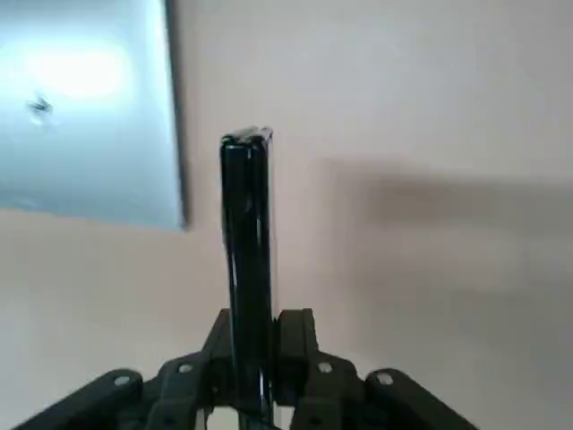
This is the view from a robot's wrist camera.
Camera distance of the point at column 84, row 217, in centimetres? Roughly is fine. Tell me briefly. 35 cm.
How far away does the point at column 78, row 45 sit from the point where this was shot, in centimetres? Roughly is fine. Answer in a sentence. I'd say 29 cm.
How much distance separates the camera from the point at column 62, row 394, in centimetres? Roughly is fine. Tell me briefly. Depth: 45 cm.
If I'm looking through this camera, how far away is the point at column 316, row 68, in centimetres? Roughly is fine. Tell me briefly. Maybe 24 cm.
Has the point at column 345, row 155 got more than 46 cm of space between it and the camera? no
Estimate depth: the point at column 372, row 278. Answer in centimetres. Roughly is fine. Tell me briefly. Estimated at 26 cm.
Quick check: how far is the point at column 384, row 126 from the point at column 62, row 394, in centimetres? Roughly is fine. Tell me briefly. Approximately 51 cm.
